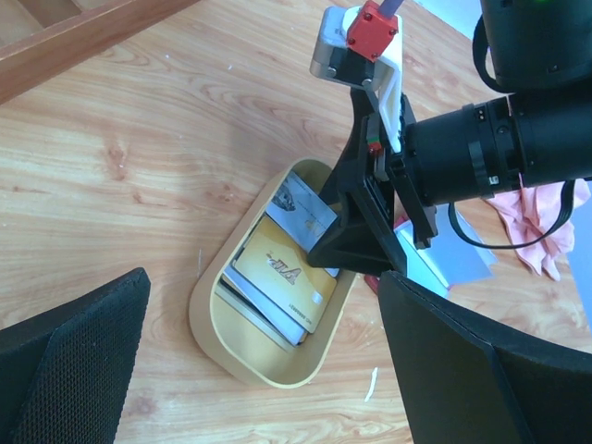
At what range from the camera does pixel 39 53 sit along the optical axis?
230mm

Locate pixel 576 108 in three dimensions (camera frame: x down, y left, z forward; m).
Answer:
(-0.058, -0.143, 0.215)

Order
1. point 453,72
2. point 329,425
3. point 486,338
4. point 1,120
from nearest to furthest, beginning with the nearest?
1. point 486,338
2. point 1,120
3. point 329,425
4. point 453,72

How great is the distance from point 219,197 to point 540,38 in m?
0.232

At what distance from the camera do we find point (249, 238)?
1.004 feet

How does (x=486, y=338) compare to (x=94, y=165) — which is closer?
(x=486, y=338)

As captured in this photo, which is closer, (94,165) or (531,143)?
(531,143)

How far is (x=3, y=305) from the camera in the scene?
21.4 centimetres

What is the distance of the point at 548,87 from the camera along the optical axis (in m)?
0.206

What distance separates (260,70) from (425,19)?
439mm

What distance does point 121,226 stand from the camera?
270 millimetres

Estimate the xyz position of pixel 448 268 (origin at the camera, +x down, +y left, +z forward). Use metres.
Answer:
(0.052, -0.167, 0.454)

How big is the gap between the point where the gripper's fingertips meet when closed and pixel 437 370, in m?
0.070

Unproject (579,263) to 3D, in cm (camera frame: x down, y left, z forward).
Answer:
(7.5, -51.6, 76.5)

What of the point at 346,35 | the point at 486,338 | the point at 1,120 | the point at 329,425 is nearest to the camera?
the point at 486,338

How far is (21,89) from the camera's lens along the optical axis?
0.822 ft

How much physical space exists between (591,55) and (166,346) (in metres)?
0.284

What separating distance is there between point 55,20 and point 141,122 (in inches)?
3.47

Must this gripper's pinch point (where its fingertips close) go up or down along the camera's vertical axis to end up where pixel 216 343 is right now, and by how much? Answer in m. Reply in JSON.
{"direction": "down", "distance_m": 0.057}

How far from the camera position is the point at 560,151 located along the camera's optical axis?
0.721ft

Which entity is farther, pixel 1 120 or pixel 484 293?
pixel 484 293

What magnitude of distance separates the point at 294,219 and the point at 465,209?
33.8 cm

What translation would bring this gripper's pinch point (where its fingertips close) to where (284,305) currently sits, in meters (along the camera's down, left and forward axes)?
(0.044, -0.003, 0.159)

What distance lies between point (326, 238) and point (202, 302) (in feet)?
0.326

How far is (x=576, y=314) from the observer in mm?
693

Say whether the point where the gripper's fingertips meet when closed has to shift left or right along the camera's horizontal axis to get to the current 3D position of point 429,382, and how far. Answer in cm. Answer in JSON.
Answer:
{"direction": "right", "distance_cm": 4.6}

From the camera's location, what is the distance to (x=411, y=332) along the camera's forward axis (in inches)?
4.58
